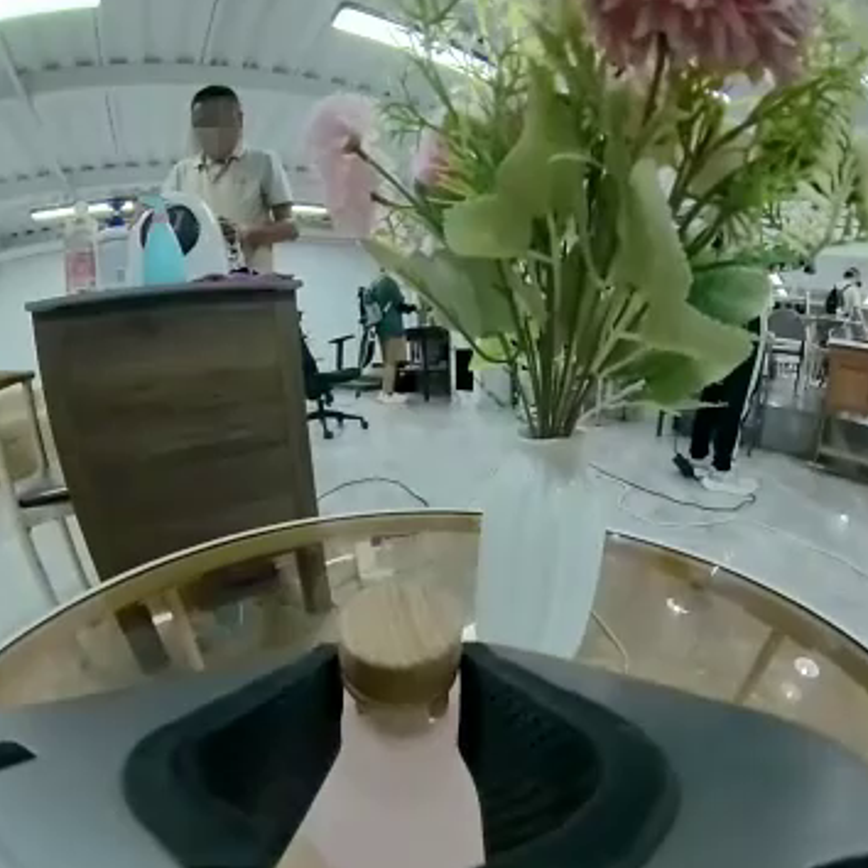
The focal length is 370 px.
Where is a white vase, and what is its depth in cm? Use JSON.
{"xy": [538, 545], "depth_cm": 15.2}
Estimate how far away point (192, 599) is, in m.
0.290
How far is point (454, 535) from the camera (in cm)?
35.1
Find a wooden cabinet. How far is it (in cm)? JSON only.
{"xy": [180, 440], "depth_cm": 59.7}
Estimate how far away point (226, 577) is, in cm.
31.0
